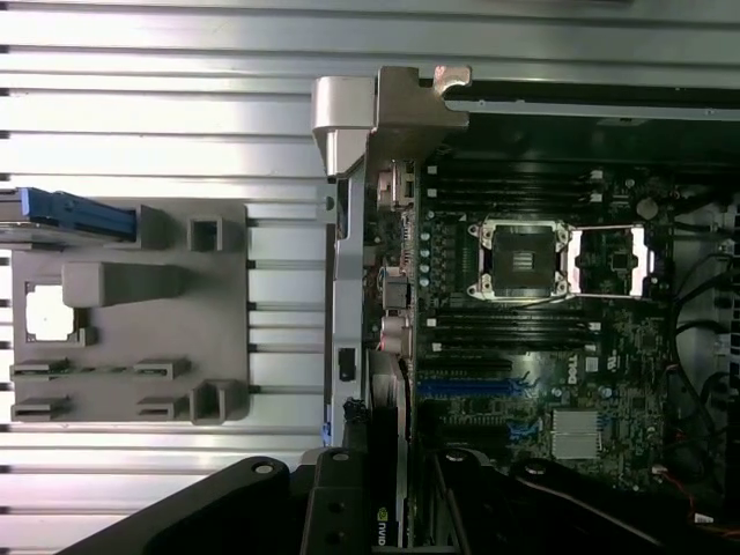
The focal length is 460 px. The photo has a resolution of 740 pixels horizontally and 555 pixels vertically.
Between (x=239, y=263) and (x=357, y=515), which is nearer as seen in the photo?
(x=357, y=515)

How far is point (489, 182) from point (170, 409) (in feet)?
1.156

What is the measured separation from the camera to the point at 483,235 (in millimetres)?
411

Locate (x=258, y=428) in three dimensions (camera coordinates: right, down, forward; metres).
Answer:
(-0.106, 0.140, 0.436)

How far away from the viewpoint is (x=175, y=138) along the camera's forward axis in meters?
0.430

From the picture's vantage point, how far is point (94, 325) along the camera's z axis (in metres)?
0.425

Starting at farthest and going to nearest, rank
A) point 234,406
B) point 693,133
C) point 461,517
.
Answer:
1. point 234,406
2. point 693,133
3. point 461,517

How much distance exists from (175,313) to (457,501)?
39.5 cm

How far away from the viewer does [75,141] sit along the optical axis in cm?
43.0

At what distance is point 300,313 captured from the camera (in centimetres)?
43.4

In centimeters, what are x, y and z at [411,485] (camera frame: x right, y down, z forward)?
(1.2, 5.8, 13.0)

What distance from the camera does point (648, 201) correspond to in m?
0.412

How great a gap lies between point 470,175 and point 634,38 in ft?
0.713

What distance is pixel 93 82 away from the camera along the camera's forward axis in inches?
16.89

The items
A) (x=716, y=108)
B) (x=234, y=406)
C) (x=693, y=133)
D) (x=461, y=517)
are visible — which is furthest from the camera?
(x=234, y=406)

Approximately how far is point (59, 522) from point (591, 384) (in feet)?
1.718

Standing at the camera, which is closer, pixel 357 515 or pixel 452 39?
pixel 357 515

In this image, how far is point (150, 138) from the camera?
0.430 m

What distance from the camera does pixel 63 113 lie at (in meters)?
0.429

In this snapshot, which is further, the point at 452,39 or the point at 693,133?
the point at 452,39

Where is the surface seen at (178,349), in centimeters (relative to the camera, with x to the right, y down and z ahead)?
(-18.0, 6.3, 42.8)

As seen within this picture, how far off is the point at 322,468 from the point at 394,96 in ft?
0.299

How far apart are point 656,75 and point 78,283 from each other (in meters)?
0.524
